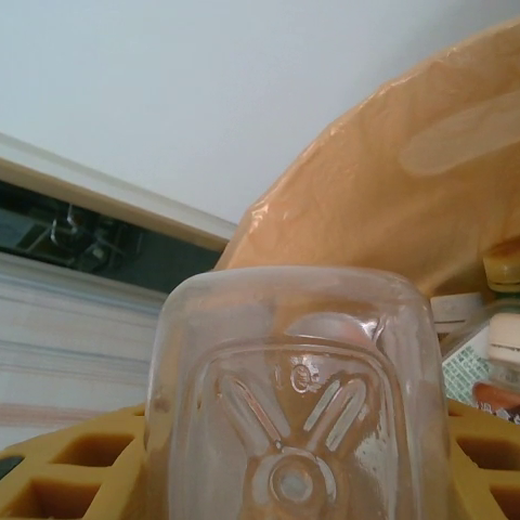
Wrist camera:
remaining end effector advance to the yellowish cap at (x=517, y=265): 0.126 meters.
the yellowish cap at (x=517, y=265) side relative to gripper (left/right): Right.
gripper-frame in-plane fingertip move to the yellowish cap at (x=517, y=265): 0.111 meters right and 0.030 meters down.
